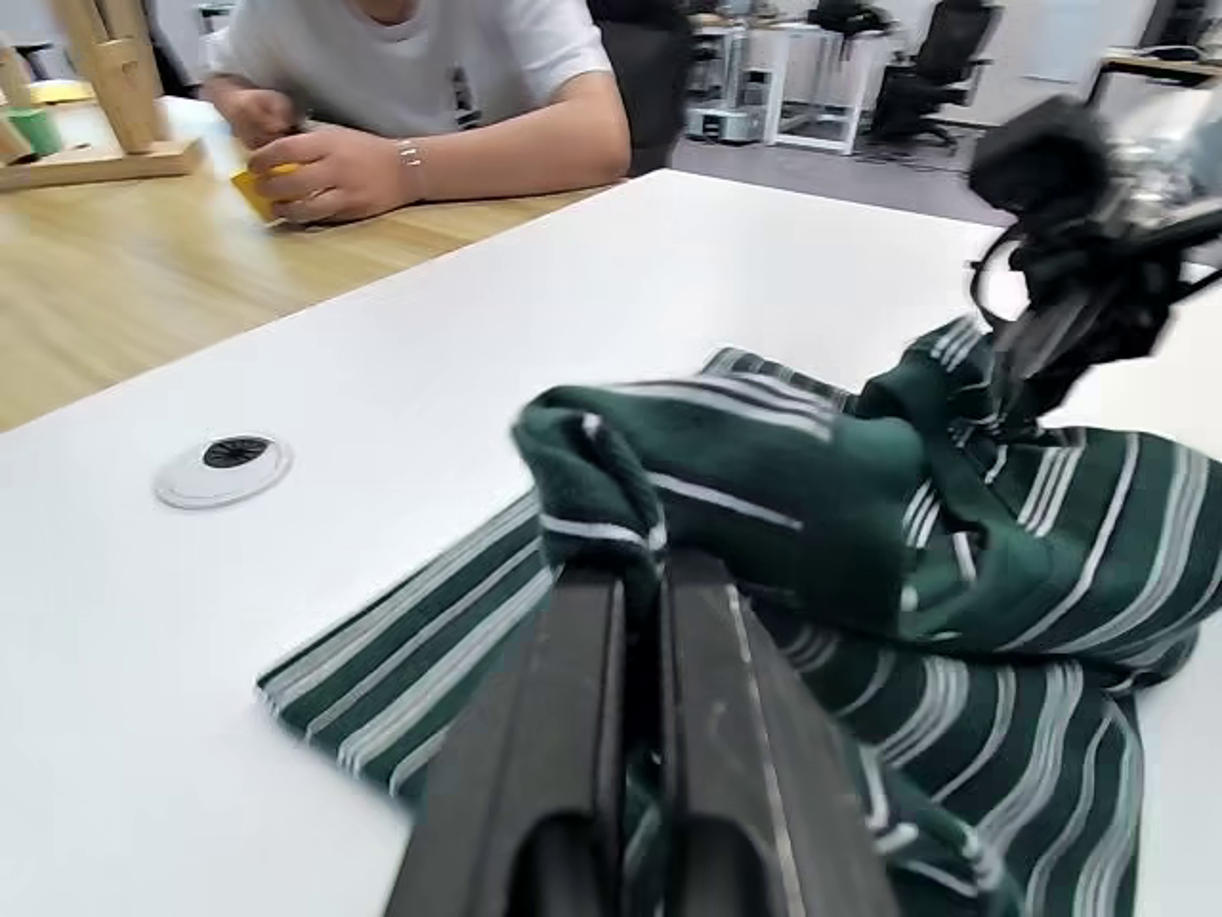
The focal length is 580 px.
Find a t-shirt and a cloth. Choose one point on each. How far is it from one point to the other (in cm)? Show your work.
T-shirt: at (464, 65), depth ≈ 66.9 cm
Cloth: at (969, 660), depth ≈ 19.5 cm
Offset in the image plane ≈ 62.8 cm
Depth offset = 66.9 - 19.5 = 47.4 cm
Distance = √(offset in the image plane² + depth offset²) = √(62.8² + 47.4²) = 78.7 cm
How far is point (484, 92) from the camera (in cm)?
68.9
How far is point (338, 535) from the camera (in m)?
0.25
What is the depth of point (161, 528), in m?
0.25
